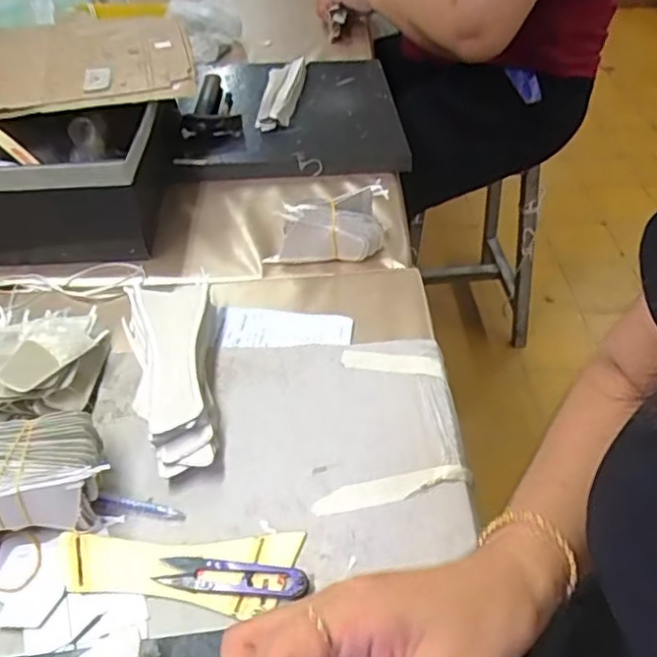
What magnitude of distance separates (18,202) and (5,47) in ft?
0.86

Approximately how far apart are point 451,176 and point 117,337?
728 millimetres

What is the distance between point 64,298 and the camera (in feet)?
2.02

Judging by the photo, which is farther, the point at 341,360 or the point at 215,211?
the point at 215,211

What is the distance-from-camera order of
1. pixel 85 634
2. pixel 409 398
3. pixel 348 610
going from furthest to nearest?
pixel 409 398, pixel 85 634, pixel 348 610

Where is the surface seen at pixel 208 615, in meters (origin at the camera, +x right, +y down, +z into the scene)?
(-0.076, 0.180, 0.397)

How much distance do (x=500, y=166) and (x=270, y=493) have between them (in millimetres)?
887

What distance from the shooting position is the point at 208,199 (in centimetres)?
76.3

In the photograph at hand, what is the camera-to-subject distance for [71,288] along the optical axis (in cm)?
64.7

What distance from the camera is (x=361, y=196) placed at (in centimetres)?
65.5

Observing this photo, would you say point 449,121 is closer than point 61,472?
No

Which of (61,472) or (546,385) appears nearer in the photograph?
(61,472)

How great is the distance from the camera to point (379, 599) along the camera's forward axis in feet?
0.77

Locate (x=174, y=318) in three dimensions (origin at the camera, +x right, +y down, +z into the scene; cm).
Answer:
(-13.5, -0.9, 55.7)

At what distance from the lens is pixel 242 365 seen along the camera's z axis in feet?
1.80

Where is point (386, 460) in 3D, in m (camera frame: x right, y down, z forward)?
(0.043, 0.099, 0.475)

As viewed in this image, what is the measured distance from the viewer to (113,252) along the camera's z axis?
65.3 centimetres

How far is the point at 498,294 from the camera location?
1619 mm

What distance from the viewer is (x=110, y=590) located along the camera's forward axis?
409 mm

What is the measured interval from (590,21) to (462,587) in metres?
1.07

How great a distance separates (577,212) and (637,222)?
212 mm

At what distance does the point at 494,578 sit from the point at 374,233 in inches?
17.42

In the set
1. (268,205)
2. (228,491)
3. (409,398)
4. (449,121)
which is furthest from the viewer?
(449,121)
